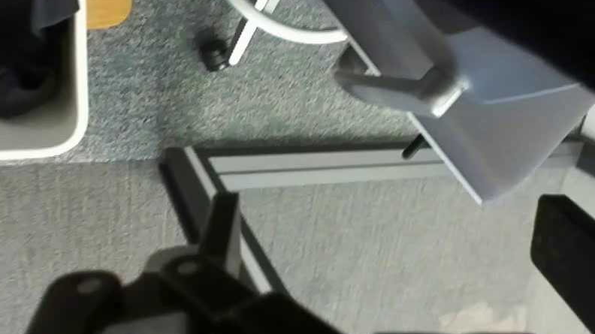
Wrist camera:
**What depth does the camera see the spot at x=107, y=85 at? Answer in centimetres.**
Its depth is about 117.7 cm.

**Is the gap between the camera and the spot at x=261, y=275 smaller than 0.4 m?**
no

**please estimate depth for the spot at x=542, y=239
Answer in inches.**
Around 6.3 in.

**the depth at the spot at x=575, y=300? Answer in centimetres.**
14.1 cm, roughly.

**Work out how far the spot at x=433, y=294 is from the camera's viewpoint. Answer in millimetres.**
Close to 1882 mm.

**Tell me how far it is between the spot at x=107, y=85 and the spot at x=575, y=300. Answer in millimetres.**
Roughly 1161 mm.

